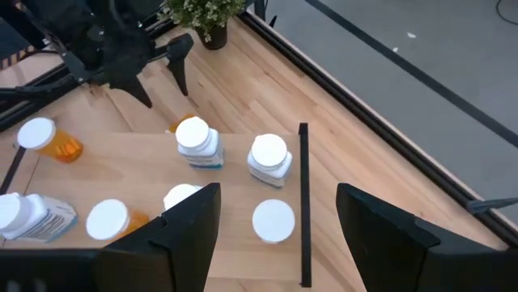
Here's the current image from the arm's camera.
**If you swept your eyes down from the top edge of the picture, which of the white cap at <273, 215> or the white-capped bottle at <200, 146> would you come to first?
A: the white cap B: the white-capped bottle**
B

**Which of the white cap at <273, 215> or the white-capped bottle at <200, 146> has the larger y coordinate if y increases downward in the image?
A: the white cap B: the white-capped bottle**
A

